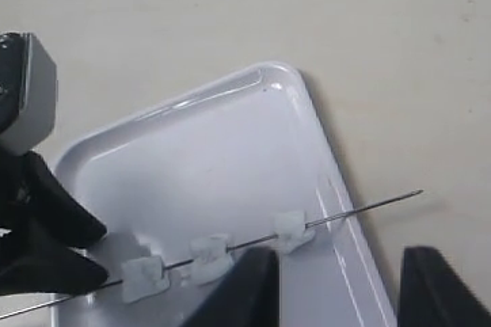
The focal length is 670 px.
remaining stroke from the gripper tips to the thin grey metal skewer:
27.0 centimetres
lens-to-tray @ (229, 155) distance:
46.9 centimetres
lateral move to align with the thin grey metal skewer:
3.4 centimetres right
